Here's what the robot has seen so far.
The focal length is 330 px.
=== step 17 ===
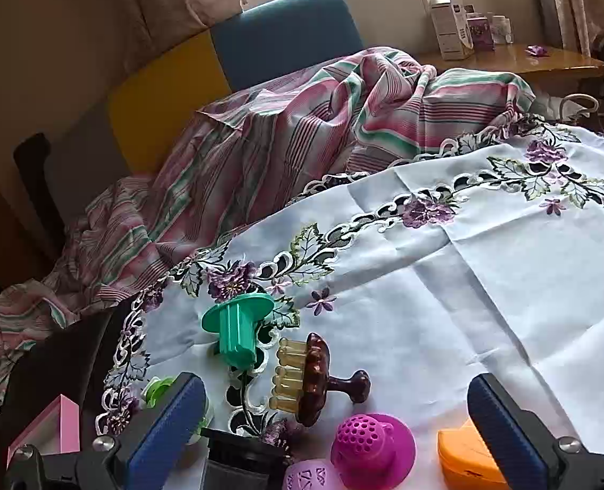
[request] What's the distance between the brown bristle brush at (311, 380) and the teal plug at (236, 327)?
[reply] Somewhere around 10.8 cm.
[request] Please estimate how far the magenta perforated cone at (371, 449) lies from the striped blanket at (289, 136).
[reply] Best guess: 44.3 cm.
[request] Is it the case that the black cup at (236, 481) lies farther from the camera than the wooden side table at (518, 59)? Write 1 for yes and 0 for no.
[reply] 0
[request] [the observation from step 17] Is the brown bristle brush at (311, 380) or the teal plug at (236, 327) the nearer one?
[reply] The brown bristle brush is the nearer one.
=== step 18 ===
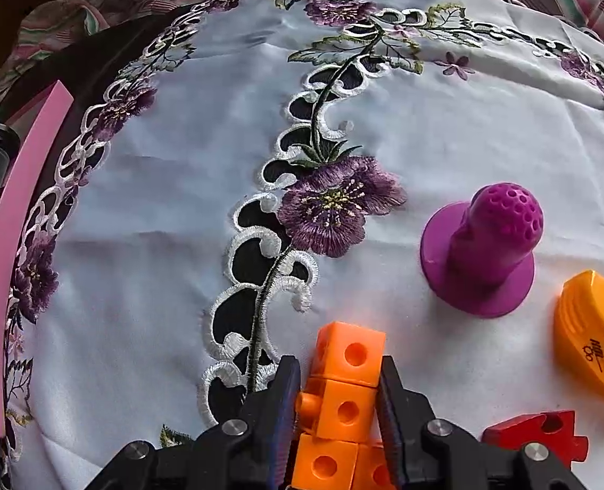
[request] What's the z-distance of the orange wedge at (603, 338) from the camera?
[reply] The depth is 8.6 cm.
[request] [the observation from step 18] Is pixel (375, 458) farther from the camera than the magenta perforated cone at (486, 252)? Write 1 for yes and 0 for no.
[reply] 0
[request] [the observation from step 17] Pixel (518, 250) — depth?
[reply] The camera is 25.2 cm from pixel (518, 250).
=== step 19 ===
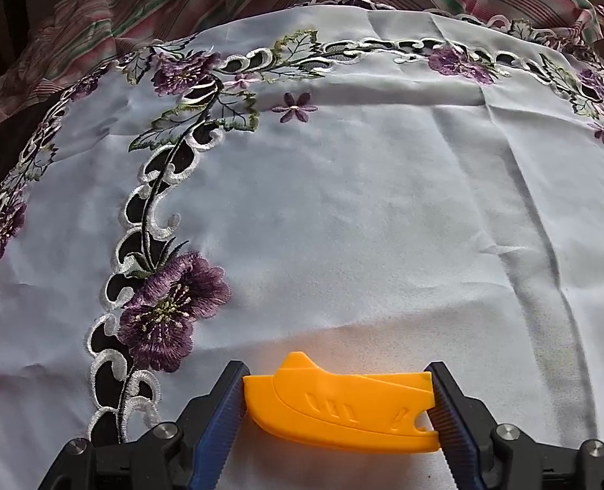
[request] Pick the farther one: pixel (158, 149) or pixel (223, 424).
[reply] Pixel (158, 149).
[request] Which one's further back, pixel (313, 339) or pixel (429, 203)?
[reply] Pixel (429, 203) is further.
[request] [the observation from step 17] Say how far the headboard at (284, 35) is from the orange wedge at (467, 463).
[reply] Around 94.2 cm.
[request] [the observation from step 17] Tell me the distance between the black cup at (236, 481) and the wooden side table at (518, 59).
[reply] About 109.0 cm, straight-line.
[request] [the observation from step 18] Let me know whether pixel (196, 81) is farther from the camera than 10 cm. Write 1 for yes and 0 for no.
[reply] 1
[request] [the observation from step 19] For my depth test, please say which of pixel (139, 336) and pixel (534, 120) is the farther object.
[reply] I think pixel (534, 120).
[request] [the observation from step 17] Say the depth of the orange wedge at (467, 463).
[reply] It's roughly 13.1 cm from the lens.
